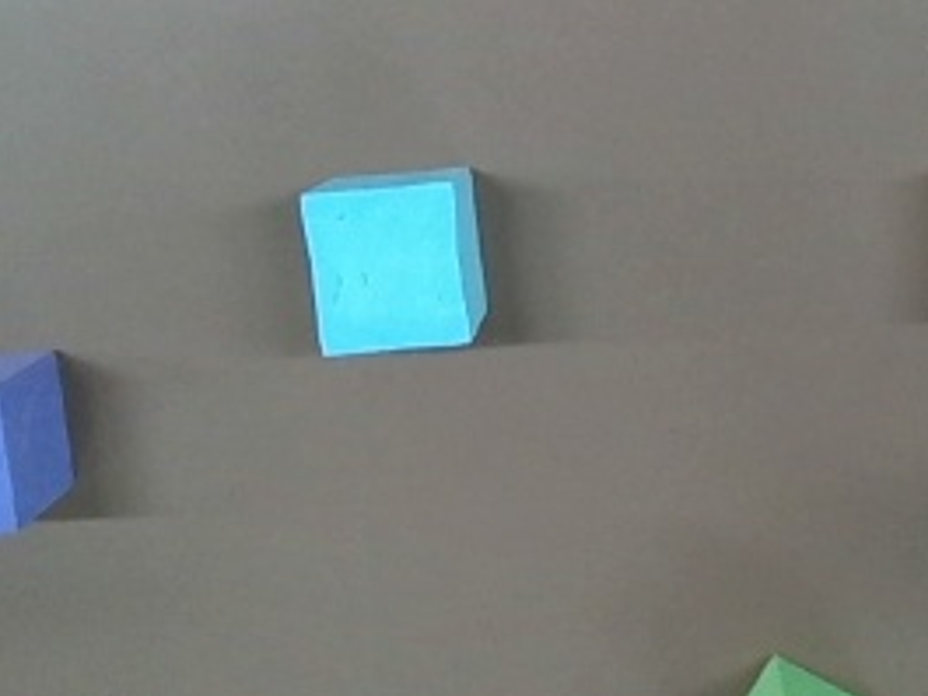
To grasp the small sky-blue foam cube at column 397, row 281, what opening width is needed? Answer: Around 2.4 inches across.
